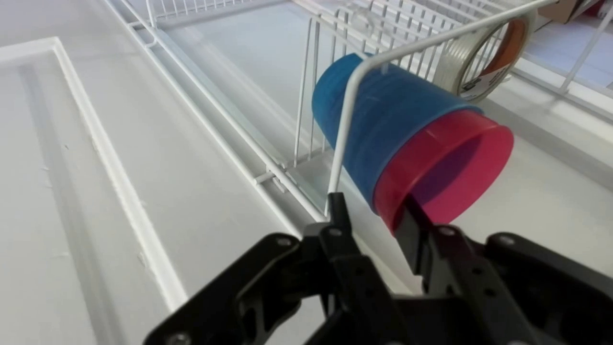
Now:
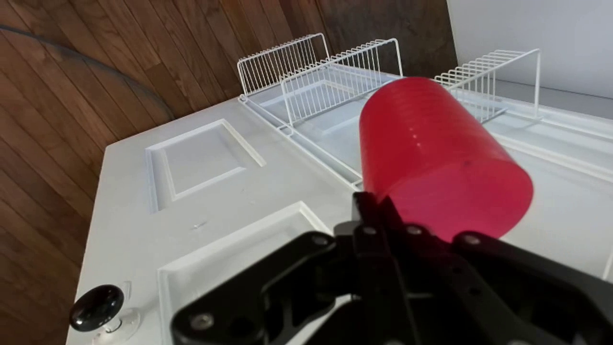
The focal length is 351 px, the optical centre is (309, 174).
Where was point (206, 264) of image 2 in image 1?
out of view
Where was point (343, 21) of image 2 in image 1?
out of view
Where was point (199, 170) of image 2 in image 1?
out of view
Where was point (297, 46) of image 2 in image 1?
out of view
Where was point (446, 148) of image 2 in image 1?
moved
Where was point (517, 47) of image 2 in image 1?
out of view
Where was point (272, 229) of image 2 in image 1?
[3, 63]
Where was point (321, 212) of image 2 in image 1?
[78, 52]
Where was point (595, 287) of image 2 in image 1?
on the gripper
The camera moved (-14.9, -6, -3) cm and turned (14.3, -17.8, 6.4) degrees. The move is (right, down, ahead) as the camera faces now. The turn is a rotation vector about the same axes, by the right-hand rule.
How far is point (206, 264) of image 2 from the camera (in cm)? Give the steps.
Same point in image 1: out of view, so can't triangulate
Estimated depth ≈ 48.0 cm
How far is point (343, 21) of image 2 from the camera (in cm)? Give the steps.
Same point in image 1: out of view, so can't triangulate
Estimated depth ≈ 121.9 cm
